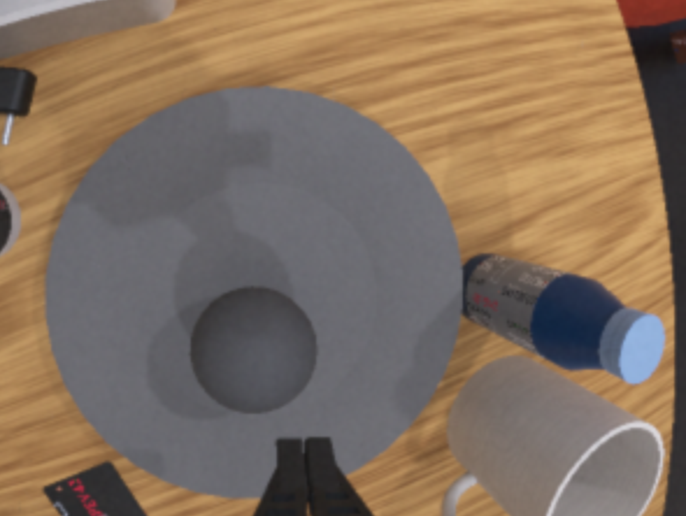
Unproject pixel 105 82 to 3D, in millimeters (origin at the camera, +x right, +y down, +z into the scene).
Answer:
(-122, -96, 235)

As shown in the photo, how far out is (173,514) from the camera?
10.76 inches

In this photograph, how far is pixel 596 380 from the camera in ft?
1.16

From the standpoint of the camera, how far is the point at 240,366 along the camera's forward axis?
0.21m

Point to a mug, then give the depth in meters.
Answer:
(538, 452), 0.232 meters

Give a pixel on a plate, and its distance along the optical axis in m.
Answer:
(243, 224), 0.261 m

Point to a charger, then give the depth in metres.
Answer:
(1, 96), 0.202 metres

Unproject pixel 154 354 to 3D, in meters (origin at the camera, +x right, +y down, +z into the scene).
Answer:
(-0.102, 0.052, 0.256)

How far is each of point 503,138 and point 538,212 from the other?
54 mm

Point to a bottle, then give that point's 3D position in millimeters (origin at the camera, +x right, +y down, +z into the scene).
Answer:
[561,317], at (99, 25, 211)

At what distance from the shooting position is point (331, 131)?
10.15 inches

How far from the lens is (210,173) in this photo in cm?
25.0

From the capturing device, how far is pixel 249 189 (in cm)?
26.0

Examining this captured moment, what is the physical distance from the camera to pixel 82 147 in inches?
9.27

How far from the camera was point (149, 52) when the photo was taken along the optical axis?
239mm

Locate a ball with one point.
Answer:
[254, 349]
